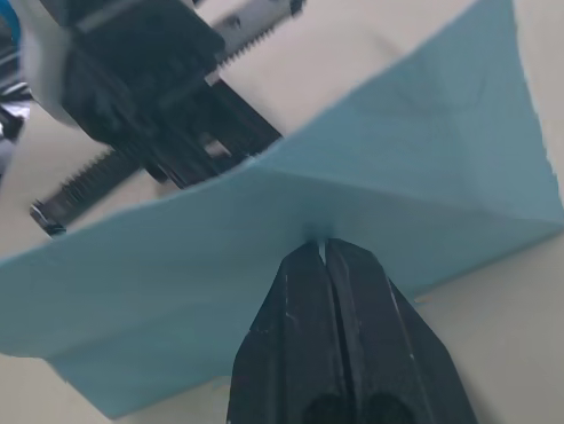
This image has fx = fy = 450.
Say which is nearer to the lens: point (420, 115) or point (125, 413).
point (420, 115)
Which is the far one, point (96, 248) or point (65, 86)?
point (65, 86)
Which has more distance from the camera: point (278, 10) or point (415, 100)?
point (278, 10)
